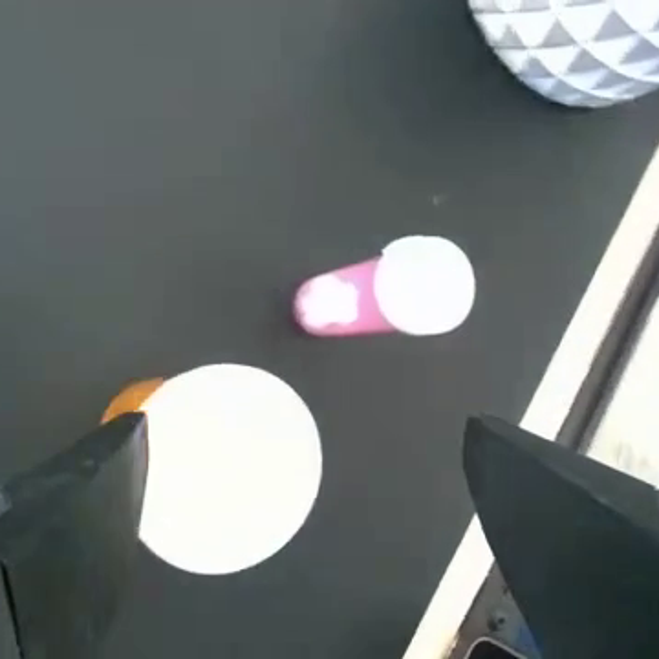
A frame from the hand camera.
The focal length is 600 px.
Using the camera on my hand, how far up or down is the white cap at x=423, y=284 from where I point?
Up by 0.5in
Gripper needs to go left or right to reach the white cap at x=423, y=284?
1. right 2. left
1. right
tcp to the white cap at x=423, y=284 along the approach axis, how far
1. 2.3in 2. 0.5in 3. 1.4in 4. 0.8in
1. 2.3in
